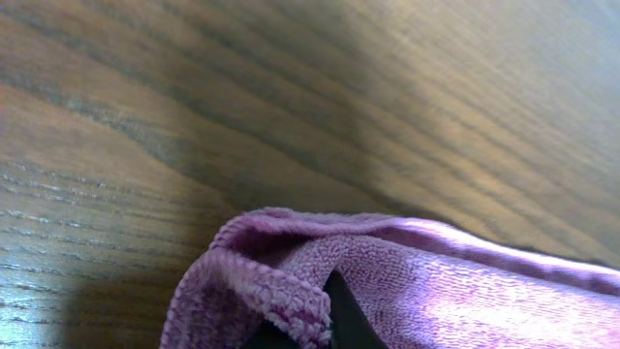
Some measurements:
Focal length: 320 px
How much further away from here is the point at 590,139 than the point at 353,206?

Relative to the camera, the point at 590,139 is deeper than the point at 353,206 by 98 millimeters.

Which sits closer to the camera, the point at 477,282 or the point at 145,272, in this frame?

Comparing the point at 477,282 with the point at 145,272, the nearer to the camera is the point at 145,272.

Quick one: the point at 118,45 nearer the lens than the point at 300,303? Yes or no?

no

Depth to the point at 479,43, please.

Along the camera's viewing axis, the point at 479,43 is 168 millimeters out.

